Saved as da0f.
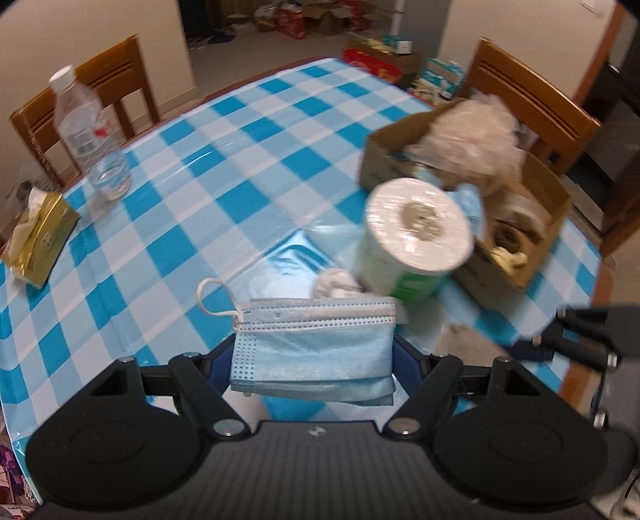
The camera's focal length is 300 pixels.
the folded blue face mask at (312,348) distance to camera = 4.9 inches
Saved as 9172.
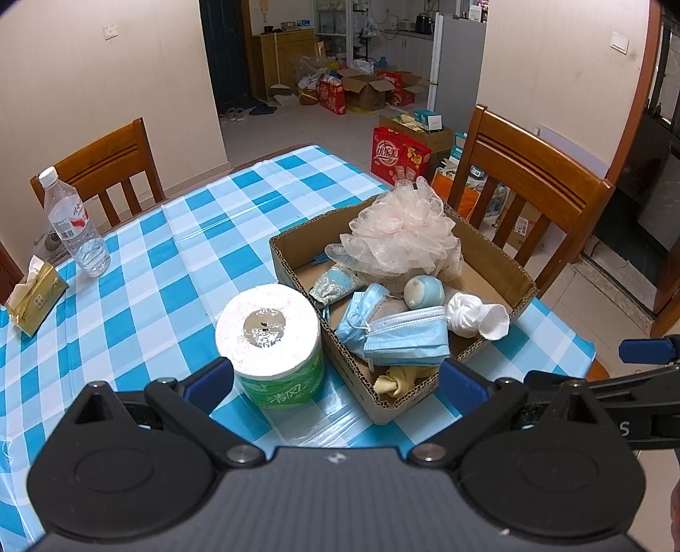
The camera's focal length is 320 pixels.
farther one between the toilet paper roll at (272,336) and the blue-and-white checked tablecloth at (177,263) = the blue-and-white checked tablecloth
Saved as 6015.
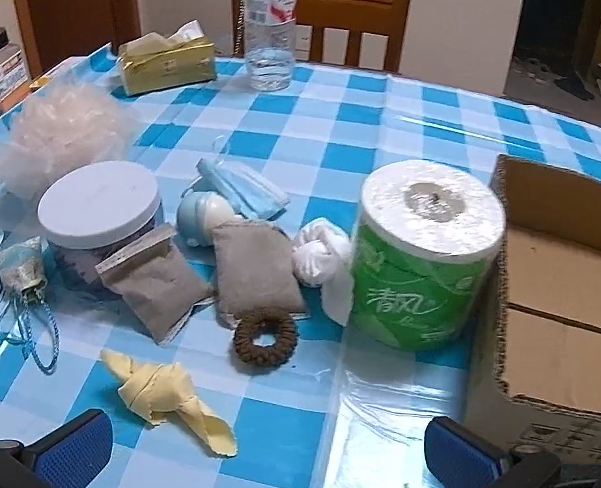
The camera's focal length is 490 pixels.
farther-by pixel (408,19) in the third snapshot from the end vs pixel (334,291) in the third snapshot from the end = 47.3 inches
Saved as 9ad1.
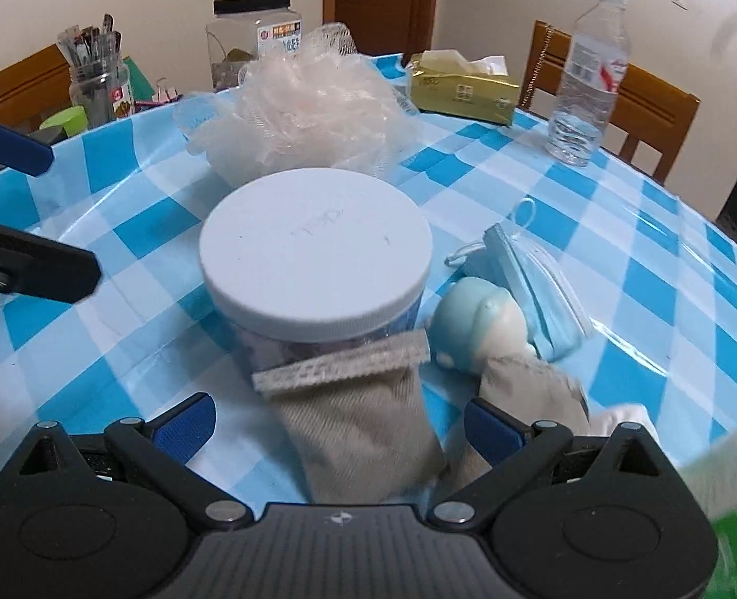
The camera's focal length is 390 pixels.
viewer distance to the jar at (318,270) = 5.5 inches
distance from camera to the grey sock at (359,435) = 5.5 inches
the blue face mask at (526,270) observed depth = 8.0 inches
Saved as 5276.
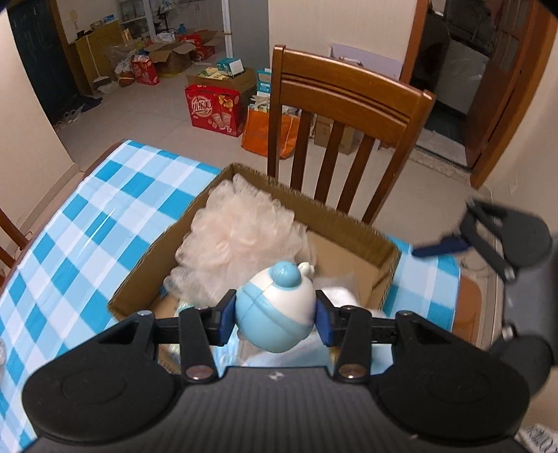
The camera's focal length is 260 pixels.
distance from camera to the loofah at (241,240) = 9.1 inches
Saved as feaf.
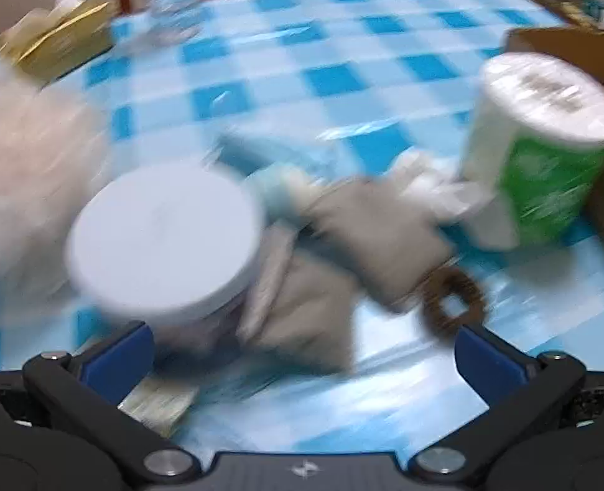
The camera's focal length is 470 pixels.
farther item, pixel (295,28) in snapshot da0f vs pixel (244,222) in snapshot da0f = pixel (295,28) in snapshot da0f
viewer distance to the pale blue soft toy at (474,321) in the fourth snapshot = 6.6 inches
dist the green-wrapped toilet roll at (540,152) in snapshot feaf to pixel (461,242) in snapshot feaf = 3.3 inches
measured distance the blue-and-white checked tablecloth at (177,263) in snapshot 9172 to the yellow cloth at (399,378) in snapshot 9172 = 15.1 inches
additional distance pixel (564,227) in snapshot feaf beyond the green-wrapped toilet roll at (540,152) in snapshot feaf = 2.0 inches
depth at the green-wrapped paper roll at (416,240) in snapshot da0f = 9.2 inches
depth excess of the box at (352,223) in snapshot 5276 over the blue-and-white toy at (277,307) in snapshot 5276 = 7.2 inches
